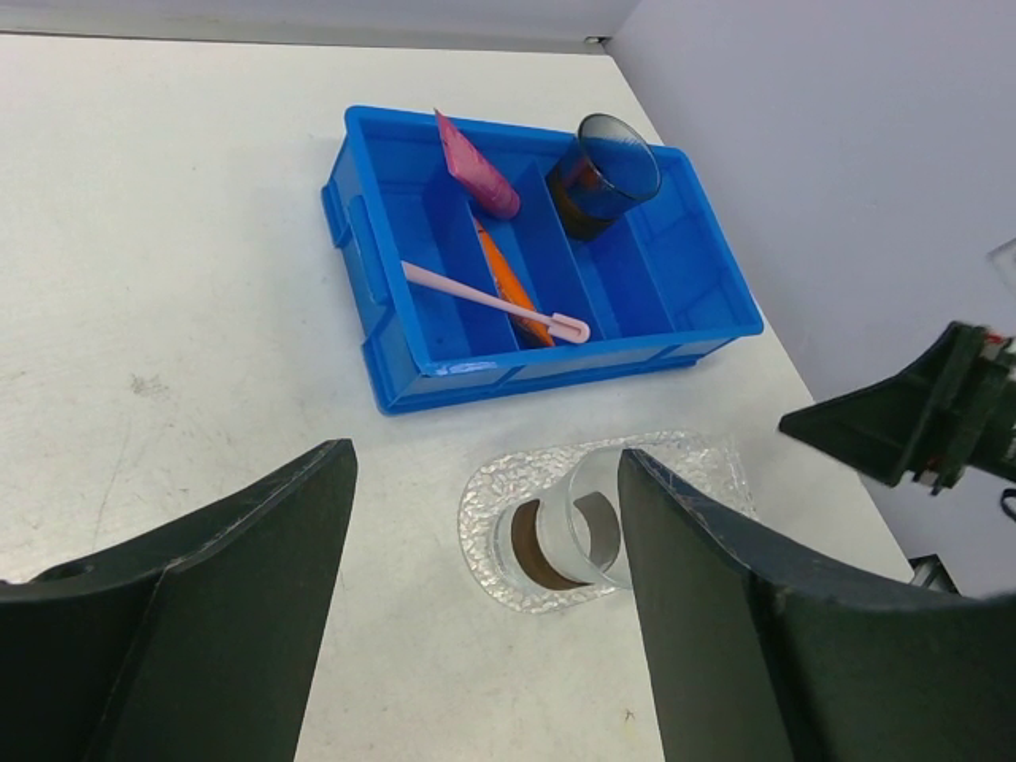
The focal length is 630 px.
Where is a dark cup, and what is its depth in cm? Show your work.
Location: (608, 173)
Edge pixels: (554, 202), (644, 139)
Apparent size = sqrt((644 - 554)^2 + (202 - 139)^2) = 110 px
Physical size ≈ 9.4 cm
Depth = focal length * physical size / apparent size = 630 * 9.4 / 110 = 53.8 cm
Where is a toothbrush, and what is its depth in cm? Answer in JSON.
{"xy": [562, 326], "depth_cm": 42.3}
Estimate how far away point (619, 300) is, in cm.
56.8
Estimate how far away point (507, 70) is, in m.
0.645
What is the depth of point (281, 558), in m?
0.104
